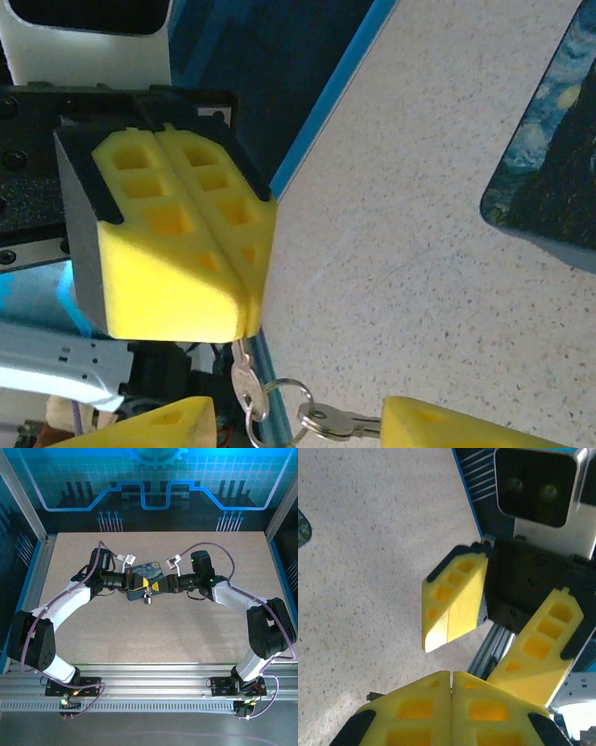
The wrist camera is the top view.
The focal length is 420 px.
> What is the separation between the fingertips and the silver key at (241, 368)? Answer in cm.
2.3 centimeters
